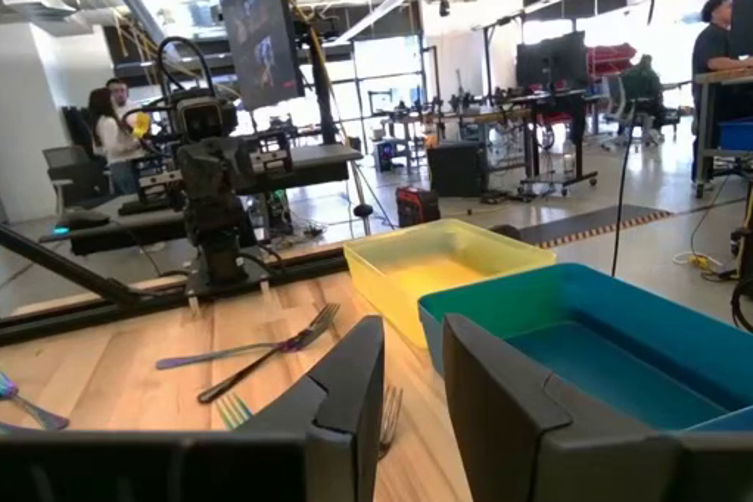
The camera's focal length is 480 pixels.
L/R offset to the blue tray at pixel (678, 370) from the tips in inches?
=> right by 9.5 in
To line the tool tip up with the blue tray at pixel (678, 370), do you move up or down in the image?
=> down
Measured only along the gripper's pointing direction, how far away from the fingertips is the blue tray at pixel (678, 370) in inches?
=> approx. 9.3 in
